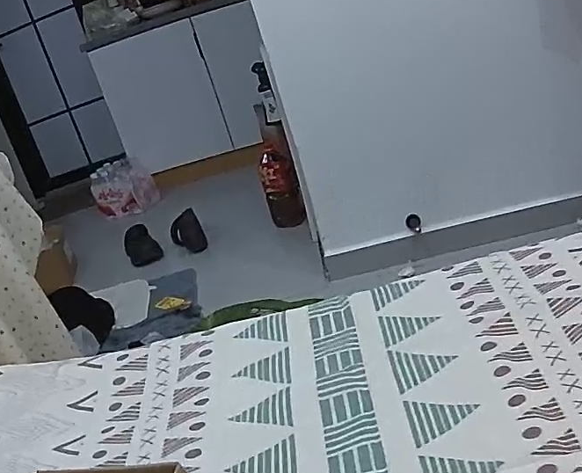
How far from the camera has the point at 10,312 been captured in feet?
3.469

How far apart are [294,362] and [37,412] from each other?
1.116 ft

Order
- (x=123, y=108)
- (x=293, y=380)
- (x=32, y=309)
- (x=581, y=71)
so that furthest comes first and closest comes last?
1. (x=123, y=108)
2. (x=581, y=71)
3. (x=32, y=309)
4. (x=293, y=380)

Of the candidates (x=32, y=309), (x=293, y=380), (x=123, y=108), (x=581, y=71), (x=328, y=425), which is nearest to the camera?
(x=328, y=425)

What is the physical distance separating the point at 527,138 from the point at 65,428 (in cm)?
139.4

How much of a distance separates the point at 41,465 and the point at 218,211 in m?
1.821

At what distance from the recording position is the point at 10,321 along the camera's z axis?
3.574ft

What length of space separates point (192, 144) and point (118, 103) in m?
0.375

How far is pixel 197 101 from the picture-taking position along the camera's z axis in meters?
2.772

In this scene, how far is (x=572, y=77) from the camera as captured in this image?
1.598 metres

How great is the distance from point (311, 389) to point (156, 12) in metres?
2.399

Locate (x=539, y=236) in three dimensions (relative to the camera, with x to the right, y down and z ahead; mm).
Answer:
(684, -18, 1721)

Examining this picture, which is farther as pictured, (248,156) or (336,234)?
(248,156)

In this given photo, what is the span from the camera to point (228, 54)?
2.691m

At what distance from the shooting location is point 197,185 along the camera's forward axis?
2.808m

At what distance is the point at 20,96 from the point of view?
125.66 inches

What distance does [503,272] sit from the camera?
761mm

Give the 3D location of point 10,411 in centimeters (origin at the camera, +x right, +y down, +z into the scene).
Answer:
(-36.8, 22.6, 78.5)

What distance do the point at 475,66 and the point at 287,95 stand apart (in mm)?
484

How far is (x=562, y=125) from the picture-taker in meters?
1.654

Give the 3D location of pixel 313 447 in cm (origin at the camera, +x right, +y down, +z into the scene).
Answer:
(2.3, 19.6, 59.2)

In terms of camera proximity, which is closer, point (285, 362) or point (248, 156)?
point (285, 362)

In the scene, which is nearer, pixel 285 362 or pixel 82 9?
pixel 285 362
